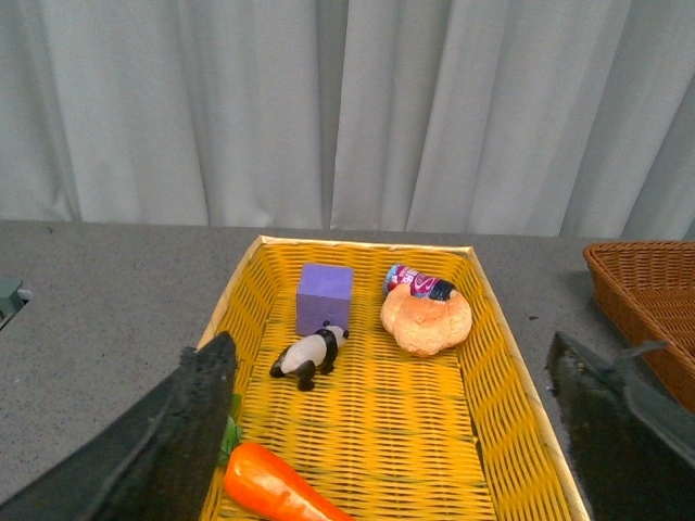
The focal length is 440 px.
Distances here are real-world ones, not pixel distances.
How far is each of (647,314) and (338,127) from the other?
43.7cm

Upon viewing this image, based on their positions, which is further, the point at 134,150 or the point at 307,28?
the point at 134,150

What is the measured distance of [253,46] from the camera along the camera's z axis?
0.569 meters

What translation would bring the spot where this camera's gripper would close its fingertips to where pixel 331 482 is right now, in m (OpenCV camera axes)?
(-0.022, 0.157, 0.249)

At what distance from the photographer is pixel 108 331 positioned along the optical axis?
49.6cm

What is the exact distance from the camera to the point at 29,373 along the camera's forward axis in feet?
1.443

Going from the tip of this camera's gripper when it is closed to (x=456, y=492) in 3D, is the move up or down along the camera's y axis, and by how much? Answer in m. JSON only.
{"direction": "down", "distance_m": 0.165}

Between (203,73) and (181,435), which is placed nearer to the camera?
(181,435)

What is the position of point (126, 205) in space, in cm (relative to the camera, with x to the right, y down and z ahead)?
(-34.9, -9.7, 68.3)

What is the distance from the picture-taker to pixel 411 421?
1.324 ft

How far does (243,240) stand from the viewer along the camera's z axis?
67.3 centimetres

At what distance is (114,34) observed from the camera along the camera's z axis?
21.55 inches

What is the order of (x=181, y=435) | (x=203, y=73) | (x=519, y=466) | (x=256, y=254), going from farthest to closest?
(x=203, y=73) > (x=256, y=254) > (x=519, y=466) > (x=181, y=435)

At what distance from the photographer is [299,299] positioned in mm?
458

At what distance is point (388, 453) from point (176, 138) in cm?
51.0

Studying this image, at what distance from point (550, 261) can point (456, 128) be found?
9.89 inches

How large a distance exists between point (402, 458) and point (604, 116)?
23.09 inches

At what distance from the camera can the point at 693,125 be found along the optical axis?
2.102 ft

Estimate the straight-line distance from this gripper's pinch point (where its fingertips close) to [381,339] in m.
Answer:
0.399

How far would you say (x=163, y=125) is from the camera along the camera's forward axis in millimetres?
609

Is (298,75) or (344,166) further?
(344,166)

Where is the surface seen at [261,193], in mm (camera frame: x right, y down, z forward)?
(-135, -115, 683)

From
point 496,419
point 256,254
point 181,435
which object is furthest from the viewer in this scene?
point 256,254

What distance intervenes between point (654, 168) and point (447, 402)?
0.558 metres

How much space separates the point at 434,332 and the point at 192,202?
1.457 ft

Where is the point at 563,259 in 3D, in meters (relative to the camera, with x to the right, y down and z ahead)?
(0.337, -0.011, 0.671)

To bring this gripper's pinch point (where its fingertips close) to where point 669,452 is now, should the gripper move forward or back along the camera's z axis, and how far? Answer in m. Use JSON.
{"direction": "back", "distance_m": 0.036}
